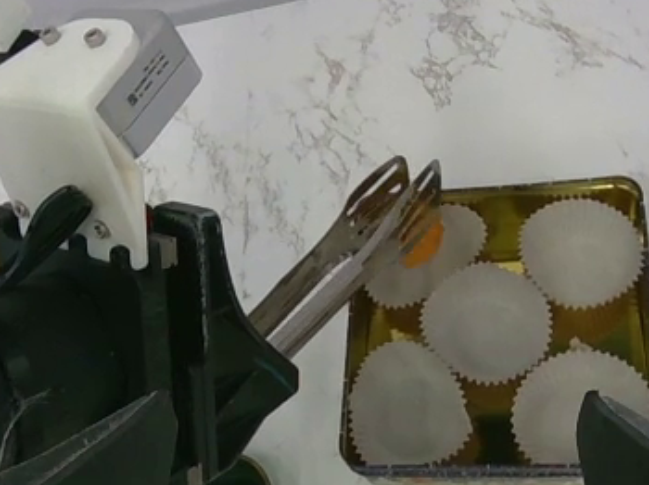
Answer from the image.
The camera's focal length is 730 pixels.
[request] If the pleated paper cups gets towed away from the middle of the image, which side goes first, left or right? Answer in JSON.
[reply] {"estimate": "right"}
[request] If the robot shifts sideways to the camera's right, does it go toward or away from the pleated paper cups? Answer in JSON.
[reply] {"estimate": "toward"}
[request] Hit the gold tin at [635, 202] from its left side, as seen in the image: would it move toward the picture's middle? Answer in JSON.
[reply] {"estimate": "no"}
